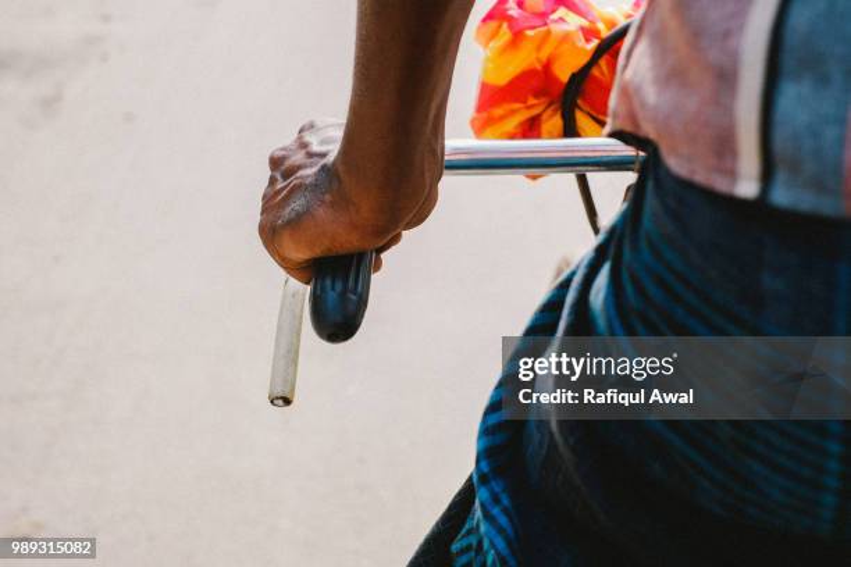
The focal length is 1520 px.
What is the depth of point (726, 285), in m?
0.665
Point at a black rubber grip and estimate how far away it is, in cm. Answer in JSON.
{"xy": [339, 295], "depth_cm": 87.7}
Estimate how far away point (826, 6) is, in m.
0.600
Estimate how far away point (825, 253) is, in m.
0.630
